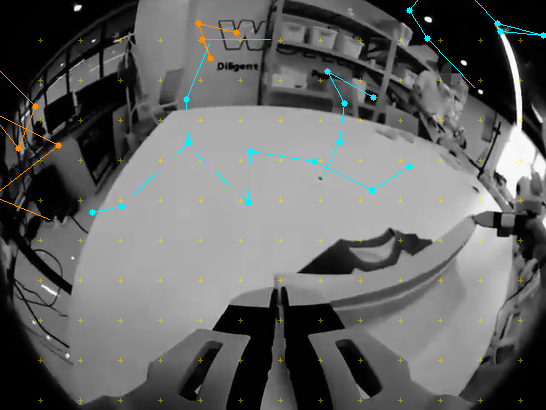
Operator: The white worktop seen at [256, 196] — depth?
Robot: 31.6 centimetres
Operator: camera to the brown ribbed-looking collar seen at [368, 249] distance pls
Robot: 25.3 centimetres
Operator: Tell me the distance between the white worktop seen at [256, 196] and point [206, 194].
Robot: 9.1 centimetres
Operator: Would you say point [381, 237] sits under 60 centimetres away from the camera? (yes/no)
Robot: yes
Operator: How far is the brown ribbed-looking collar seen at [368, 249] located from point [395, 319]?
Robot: 12.0 centimetres
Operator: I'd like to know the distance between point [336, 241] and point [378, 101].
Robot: 247.7 centimetres
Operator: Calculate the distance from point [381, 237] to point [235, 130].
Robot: 49.6 centimetres
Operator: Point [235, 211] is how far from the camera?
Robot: 28.6 centimetres
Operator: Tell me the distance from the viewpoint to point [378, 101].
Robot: 185.1 centimetres
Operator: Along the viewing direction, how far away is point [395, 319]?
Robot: 15.9 centimetres
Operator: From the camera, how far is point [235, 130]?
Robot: 52.5 centimetres
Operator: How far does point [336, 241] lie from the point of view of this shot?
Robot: 26.5 centimetres
